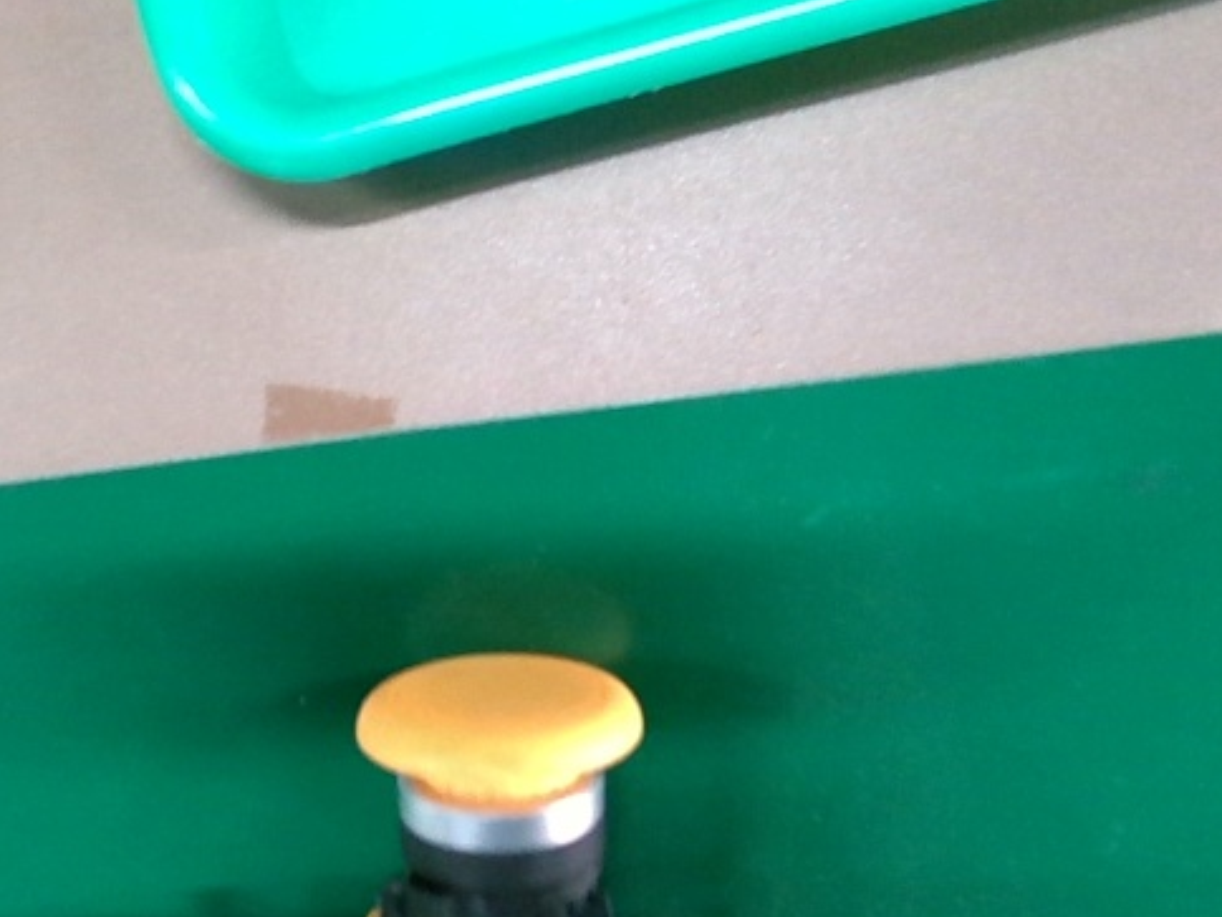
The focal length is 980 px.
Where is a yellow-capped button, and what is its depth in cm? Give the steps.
Position in the image: (498, 728)
Edges: (357, 733), (642, 733)
Size in the image = 642 − 357 = 285 px
Actual size ≈ 4.0 cm
Depth = focal length × actual size ÷ size in the image = 980 × 4.0 ÷ 285 = 13.8 cm
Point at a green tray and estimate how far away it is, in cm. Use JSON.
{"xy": [301, 84], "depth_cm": 19.8}
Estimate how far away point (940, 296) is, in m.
0.202
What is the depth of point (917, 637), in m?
0.144
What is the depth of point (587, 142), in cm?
20.2
